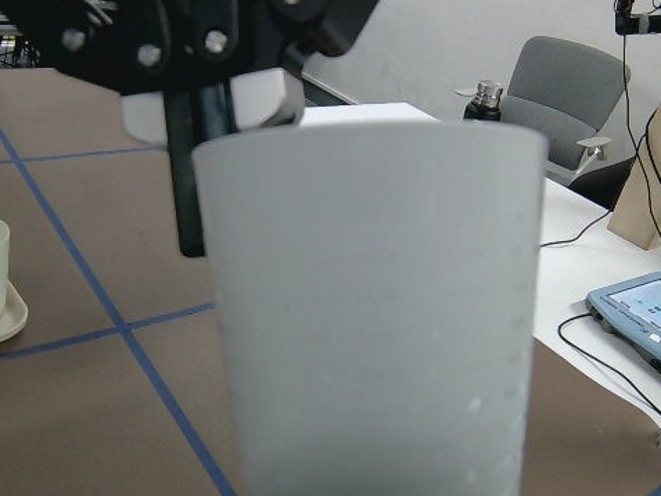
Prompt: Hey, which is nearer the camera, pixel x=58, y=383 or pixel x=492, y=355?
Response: Pixel x=492, y=355.

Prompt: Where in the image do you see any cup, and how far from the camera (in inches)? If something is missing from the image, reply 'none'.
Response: x=376, y=372, 4.4 in

